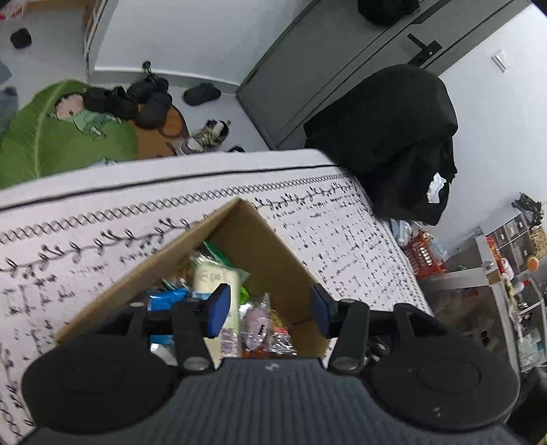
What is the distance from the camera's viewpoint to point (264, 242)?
0.25m

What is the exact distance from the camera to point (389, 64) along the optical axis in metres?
0.89

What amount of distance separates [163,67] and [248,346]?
1.34 metres

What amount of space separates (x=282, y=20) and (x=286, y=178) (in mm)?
1235

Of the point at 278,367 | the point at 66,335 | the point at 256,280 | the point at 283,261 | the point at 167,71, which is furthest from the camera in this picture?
the point at 167,71

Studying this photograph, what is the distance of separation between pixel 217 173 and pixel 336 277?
10.13 inches

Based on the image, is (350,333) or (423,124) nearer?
(350,333)

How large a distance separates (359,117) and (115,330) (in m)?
0.65

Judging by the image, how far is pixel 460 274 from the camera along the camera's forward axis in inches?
23.60

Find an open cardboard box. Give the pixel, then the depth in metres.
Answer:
[263,240], 0.253 metres

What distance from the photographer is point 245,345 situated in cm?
21.3

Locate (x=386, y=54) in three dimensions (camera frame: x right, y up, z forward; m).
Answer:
(0.536, 0.803, 0.883)

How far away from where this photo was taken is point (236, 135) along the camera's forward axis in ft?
4.22

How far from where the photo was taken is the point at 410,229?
2.340ft

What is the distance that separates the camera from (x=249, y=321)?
21.8 centimetres

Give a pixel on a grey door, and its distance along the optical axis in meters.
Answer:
[307, 68], 1.159 meters

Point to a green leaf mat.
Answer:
(51, 137)

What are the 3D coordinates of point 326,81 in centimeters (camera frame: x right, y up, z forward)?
(28.0, 74.3, 111.5)

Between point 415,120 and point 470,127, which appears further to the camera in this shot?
point 470,127

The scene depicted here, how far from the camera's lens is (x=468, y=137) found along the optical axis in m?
0.76
